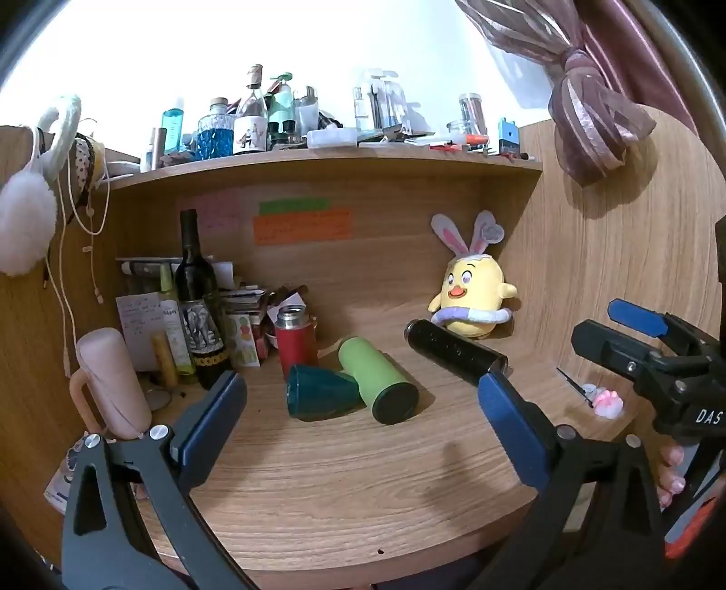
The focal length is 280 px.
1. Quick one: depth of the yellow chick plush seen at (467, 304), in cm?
Around 52.3 cm.
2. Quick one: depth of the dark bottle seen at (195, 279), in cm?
Around 36.3 cm.
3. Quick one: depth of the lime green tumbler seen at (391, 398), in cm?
Around 32.8 cm.
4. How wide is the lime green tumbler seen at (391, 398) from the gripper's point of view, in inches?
Around 2.2 in, I'd say.
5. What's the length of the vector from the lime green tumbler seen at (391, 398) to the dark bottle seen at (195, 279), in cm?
roughly 32.6 cm
